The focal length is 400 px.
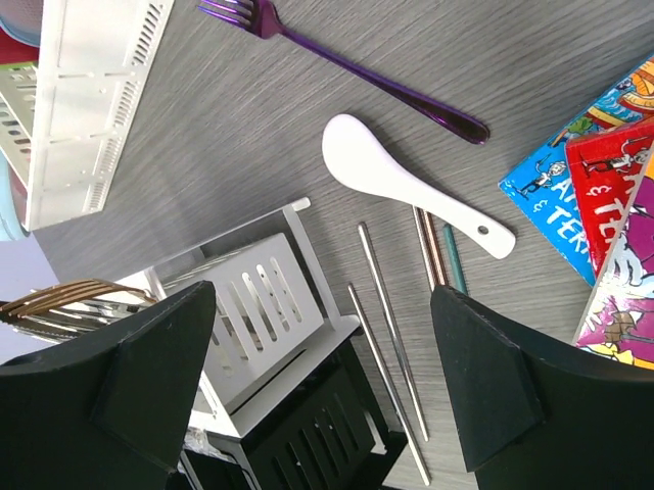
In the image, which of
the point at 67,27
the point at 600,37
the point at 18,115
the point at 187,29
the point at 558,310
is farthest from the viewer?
the point at 18,115

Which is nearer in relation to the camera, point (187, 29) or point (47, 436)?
point (47, 436)

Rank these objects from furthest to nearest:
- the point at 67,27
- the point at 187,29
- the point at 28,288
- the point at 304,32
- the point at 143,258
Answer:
the point at 28,288
the point at 143,258
the point at 187,29
the point at 67,27
the point at 304,32

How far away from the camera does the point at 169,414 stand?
109mm

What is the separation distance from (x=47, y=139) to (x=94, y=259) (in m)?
0.299

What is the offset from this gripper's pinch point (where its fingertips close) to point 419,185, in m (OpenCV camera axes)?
(0.055, -0.052, 0.082)

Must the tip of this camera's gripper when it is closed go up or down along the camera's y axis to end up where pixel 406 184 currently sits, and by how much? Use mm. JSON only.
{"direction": "up", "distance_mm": 53}

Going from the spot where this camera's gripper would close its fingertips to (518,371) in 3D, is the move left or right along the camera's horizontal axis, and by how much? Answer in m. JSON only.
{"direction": "right", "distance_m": 0.043}

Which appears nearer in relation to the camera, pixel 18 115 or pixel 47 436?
pixel 47 436

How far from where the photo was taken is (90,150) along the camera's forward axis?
40.3cm

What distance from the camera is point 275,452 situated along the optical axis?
0.809 ft

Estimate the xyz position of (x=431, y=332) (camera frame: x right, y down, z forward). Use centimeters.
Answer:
(7.1, 6.1, 27.7)

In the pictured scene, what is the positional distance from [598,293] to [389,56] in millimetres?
160

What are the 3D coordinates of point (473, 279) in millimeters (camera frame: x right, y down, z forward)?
(88, 21, 243)

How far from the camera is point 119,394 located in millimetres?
83

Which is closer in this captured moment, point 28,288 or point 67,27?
point 67,27

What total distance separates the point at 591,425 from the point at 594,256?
0.126 meters

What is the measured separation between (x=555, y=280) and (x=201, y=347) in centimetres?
18.4

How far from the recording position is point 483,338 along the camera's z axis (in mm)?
102

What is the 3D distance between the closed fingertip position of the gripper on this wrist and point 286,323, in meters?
0.136

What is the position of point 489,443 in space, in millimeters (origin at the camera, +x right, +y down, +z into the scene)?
(40, 49, 97)

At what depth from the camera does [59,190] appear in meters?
0.429

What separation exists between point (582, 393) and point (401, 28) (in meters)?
0.208

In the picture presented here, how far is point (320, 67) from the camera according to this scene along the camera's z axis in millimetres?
254

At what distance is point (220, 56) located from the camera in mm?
302

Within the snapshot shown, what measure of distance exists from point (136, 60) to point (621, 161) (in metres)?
0.356

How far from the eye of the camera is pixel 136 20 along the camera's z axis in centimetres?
30.3
